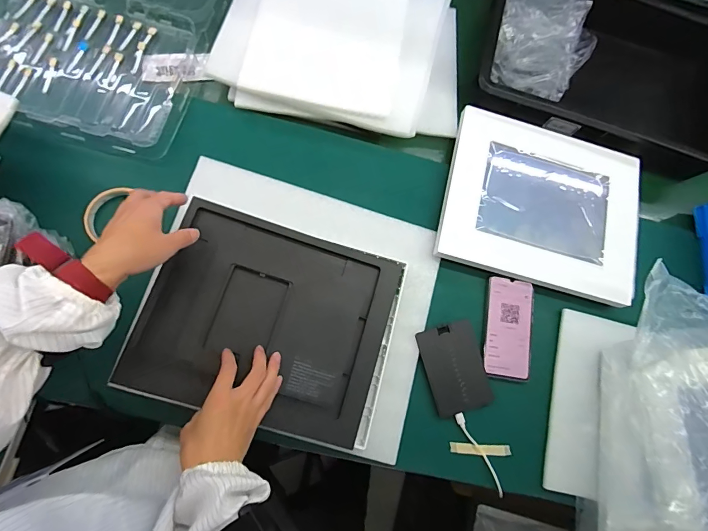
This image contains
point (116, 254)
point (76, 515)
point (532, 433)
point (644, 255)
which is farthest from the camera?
point (644, 255)

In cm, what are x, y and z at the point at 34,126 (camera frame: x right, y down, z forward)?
(-43.5, -18.9, 53.2)

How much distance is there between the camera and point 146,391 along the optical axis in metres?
0.46

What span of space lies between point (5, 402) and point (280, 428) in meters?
0.27

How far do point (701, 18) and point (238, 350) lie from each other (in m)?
0.94

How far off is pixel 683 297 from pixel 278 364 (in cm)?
51.8

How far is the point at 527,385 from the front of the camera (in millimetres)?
557

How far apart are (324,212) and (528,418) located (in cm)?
41.3

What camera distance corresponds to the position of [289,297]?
51.3 cm

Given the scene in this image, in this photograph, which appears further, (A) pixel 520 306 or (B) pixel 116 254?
(A) pixel 520 306

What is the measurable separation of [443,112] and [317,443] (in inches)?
20.54

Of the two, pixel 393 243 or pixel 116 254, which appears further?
pixel 393 243

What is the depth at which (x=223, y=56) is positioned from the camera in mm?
569

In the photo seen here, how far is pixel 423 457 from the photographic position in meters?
0.52

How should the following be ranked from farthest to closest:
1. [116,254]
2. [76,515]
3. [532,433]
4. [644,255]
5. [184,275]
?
1. [644,255]
2. [532,433]
3. [184,275]
4. [116,254]
5. [76,515]

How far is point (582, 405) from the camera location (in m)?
0.55

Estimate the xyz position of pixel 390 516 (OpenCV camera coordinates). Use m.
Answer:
(0.108, 0.741, 1.150)

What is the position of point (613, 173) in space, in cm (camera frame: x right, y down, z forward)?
(41.1, -14.6, 61.6)

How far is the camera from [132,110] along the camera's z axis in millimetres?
579

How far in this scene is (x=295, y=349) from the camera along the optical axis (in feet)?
1.62

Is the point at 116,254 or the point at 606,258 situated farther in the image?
the point at 606,258

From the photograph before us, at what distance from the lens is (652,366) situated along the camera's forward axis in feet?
1.61

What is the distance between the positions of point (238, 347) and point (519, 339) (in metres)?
0.39
